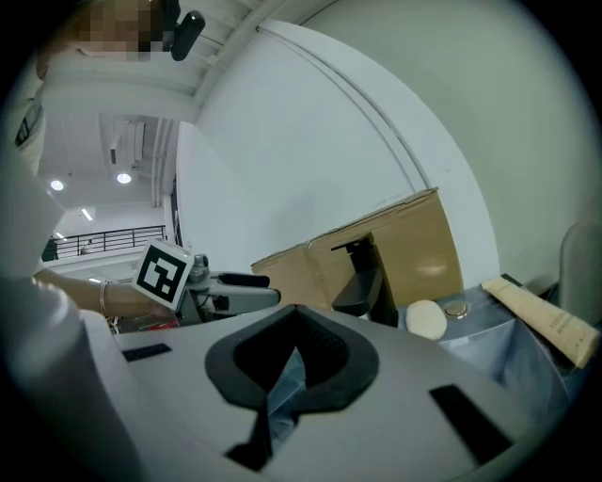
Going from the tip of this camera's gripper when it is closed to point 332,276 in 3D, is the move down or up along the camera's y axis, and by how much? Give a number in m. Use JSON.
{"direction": "down", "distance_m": 0.038}

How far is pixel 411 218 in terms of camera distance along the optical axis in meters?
0.22

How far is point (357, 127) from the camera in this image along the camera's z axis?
0.28 metres

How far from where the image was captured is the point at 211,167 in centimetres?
82.6

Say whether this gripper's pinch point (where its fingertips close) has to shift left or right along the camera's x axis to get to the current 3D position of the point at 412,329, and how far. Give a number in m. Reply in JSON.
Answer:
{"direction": "right", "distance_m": 0.166}

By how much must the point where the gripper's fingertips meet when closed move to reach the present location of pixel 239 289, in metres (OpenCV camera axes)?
(-0.071, 0.012, 0.062)

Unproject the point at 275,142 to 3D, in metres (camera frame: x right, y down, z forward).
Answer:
(-0.090, -0.346, 0.448)

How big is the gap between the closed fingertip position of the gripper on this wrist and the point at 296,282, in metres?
0.32

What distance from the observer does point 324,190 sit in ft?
1.18

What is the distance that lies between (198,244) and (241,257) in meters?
0.87

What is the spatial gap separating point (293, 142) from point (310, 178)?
149 millimetres

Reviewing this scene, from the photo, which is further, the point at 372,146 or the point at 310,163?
the point at 310,163

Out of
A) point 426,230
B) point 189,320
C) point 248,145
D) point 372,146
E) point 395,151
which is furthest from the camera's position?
point 248,145

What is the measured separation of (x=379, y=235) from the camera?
25.8 centimetres

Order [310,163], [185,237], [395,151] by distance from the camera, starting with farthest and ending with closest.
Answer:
[185,237], [310,163], [395,151]

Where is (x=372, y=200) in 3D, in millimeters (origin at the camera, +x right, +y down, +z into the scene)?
(161, -88, 292)

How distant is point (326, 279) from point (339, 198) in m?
0.20

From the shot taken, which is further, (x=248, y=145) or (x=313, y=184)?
(x=248, y=145)

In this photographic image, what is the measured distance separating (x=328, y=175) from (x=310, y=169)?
0.06 meters

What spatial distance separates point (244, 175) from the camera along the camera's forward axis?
58.0 centimetres

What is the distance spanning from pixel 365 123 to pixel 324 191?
0.20m

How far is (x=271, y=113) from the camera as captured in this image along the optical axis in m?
0.45

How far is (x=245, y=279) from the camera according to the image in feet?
0.79

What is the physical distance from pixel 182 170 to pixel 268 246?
2.06 metres

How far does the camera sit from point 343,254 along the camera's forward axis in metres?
0.31

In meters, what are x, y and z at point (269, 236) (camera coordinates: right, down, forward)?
(-0.112, -0.009, 0.511)
